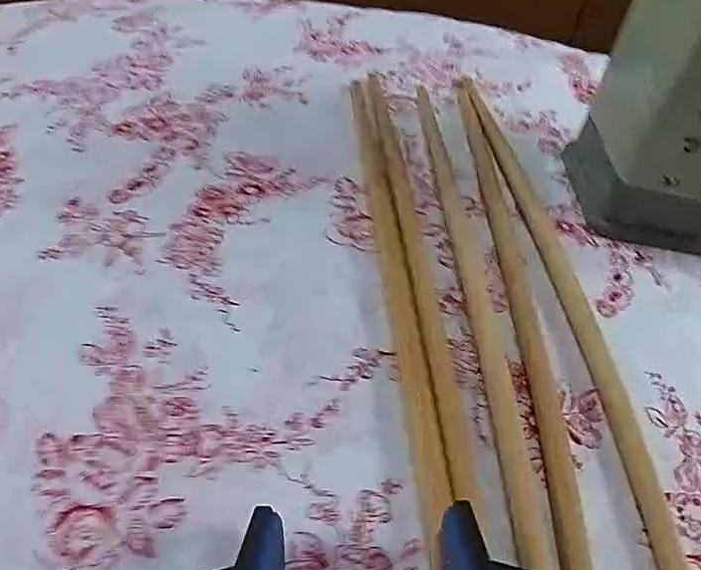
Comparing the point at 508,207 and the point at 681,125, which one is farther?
the point at 508,207

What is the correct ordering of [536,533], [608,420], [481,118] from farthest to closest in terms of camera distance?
[481,118] → [608,420] → [536,533]

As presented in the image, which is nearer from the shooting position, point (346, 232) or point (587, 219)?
point (346, 232)

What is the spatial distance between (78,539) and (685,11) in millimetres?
218

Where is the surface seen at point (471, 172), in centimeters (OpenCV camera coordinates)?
(4.5, -4.2, 22.4)

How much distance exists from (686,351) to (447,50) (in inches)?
7.26

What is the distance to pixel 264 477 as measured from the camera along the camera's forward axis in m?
0.13

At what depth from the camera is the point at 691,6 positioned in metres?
0.15

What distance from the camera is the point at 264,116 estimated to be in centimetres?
22.7

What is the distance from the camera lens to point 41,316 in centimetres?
15.6

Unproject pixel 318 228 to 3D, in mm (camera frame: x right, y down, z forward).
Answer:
(-10, -18, 191)

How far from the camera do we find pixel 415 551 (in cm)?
12.7

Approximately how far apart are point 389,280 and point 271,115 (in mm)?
91

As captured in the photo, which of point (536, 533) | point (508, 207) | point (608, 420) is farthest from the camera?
point (508, 207)

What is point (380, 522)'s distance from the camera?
13.1cm

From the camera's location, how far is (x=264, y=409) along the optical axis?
0.481 ft

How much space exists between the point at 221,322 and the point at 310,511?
57 millimetres

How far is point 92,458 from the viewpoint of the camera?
0.13 meters

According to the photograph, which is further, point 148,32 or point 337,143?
point 148,32

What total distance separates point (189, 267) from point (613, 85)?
0.530 ft

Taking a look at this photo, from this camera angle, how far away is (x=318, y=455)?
5.51 inches

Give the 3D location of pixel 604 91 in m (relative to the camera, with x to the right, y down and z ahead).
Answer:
(0.095, -0.076, 0.212)

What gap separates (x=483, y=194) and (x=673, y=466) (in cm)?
11.3
